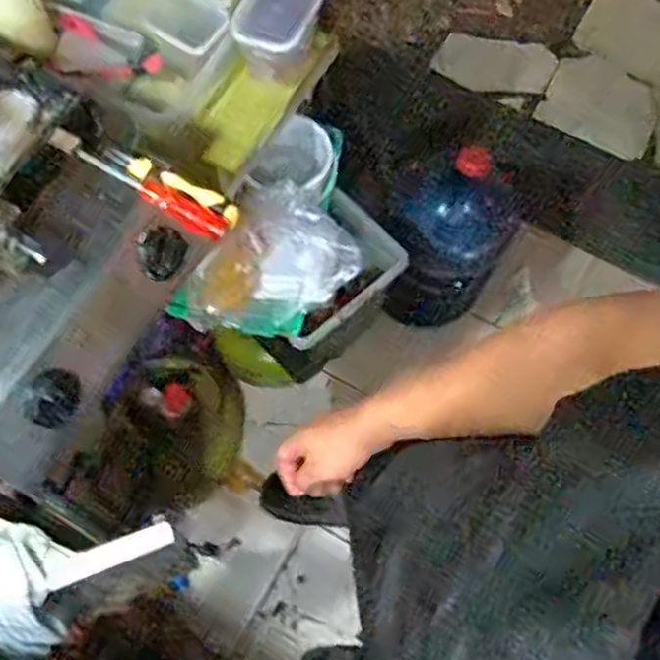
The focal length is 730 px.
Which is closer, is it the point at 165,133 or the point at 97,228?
the point at 97,228

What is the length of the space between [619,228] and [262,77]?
3.762 feet

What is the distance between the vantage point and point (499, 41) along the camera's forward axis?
1968mm

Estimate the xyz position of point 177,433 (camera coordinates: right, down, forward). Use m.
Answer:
(-0.267, 0.182, 1.269)

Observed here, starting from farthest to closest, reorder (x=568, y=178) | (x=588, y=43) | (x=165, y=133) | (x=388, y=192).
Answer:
(x=588, y=43), (x=568, y=178), (x=388, y=192), (x=165, y=133)

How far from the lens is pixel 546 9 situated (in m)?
2.044

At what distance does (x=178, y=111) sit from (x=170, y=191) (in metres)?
0.350

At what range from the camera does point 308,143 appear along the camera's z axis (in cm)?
109.9

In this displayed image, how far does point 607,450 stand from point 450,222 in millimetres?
1103

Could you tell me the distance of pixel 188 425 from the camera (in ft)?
4.206

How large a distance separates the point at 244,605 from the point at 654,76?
170.3 centimetres

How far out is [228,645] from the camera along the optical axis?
52.82 inches

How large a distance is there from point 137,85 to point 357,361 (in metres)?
0.803

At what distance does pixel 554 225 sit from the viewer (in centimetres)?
172.3

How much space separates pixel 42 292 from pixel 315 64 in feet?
1.706

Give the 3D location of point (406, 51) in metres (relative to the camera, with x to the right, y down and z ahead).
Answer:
(0.212, -0.773, 1.999)

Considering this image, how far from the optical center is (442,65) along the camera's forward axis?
6.288ft

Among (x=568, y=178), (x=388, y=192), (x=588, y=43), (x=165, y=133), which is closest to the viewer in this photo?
(x=165, y=133)

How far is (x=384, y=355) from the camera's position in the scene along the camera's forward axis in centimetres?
160.0

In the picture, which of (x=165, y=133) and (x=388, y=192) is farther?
(x=388, y=192)

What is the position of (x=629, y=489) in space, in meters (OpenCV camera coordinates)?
(0.119, 0.063, 0.296)

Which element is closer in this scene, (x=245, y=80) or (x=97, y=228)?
(x=97, y=228)

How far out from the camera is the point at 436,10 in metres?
1.996
